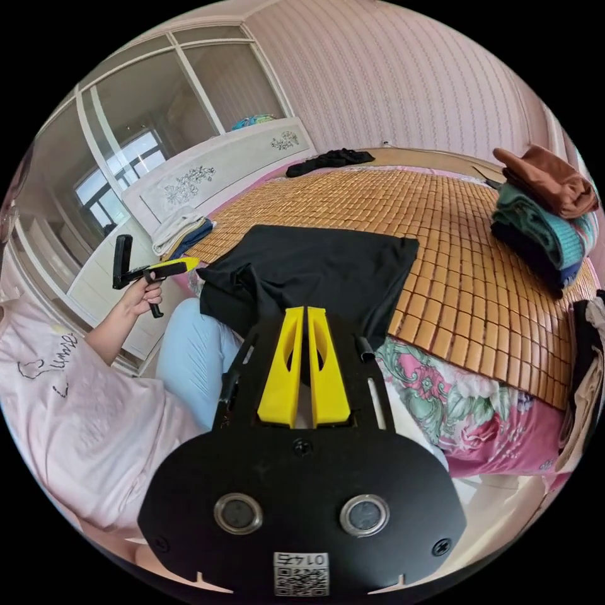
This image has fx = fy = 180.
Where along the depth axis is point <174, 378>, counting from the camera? 44.1 cm
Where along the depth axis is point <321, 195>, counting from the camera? 70.2 cm
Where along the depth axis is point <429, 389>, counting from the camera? 19.6 cm
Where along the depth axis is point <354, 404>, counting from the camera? 6.0 cm
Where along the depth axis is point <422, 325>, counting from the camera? 24.3 cm
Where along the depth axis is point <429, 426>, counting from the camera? 18.2 cm
